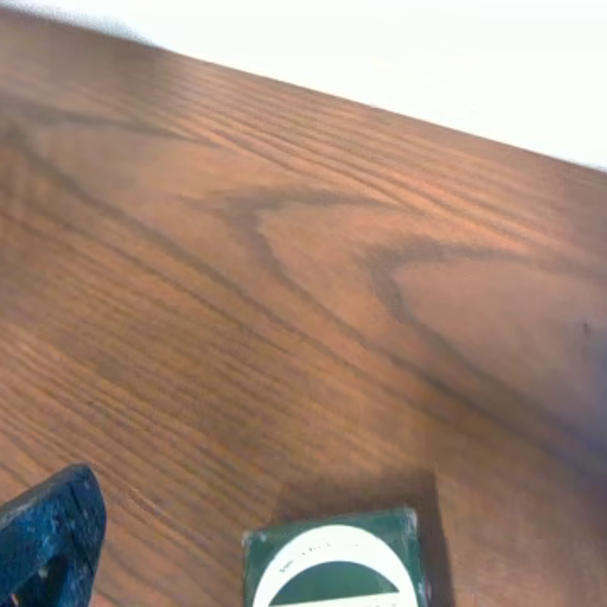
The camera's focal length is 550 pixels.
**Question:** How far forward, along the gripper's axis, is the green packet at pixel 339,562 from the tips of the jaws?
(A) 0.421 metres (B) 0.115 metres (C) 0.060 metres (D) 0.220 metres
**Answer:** (C) 0.060 metres

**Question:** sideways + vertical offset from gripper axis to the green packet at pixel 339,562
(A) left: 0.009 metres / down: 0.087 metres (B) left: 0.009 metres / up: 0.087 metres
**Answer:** (A) left: 0.009 metres / down: 0.087 metres

